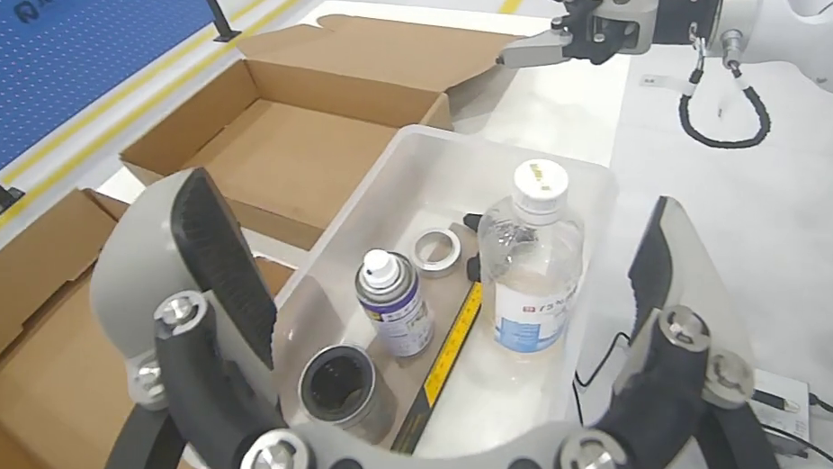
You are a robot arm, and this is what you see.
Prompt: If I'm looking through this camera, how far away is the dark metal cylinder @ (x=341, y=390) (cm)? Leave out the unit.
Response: 28.3

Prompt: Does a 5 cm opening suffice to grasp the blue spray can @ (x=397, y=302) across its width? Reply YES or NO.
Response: YES

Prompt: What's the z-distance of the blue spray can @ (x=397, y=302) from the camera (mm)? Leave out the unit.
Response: 286

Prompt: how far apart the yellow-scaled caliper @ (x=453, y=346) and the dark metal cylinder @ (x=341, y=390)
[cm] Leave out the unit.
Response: 9.9

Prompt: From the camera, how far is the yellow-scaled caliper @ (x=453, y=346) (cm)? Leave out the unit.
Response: 34.4

